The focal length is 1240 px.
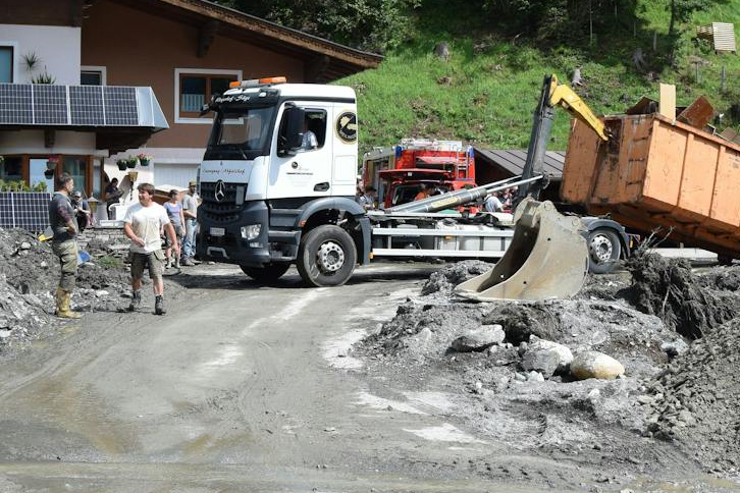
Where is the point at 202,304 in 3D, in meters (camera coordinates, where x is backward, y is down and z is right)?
(-17.98, 0.81, -2.40)

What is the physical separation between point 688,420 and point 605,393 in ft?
3.45

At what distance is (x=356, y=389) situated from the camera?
1198cm

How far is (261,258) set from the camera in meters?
19.5

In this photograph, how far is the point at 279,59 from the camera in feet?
113

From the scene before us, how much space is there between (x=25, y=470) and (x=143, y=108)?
2001 centimetres

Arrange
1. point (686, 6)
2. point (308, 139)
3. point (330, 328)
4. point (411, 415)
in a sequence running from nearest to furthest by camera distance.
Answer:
1. point (411, 415)
2. point (330, 328)
3. point (308, 139)
4. point (686, 6)

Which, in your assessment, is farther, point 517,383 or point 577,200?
point 577,200

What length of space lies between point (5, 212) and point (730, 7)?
134 ft

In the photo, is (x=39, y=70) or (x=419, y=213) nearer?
(x=419, y=213)

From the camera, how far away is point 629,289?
51.3 feet

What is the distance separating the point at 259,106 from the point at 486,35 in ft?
102

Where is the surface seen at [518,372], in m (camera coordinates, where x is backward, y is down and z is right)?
(-12.36, 1.23, 1.46)

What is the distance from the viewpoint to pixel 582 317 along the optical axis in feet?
45.4

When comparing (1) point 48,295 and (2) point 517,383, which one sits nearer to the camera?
(2) point 517,383

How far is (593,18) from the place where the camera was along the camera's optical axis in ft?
166

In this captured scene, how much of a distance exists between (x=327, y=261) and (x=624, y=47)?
33.1 m

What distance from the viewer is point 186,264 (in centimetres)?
2370

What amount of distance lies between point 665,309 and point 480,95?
102 ft

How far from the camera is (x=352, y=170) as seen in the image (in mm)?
20532

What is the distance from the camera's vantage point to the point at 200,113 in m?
33.4

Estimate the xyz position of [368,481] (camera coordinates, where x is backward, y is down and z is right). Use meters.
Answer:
(-8.59, 1.59, -0.01)

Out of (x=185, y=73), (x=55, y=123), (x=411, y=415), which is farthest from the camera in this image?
(x=185, y=73)
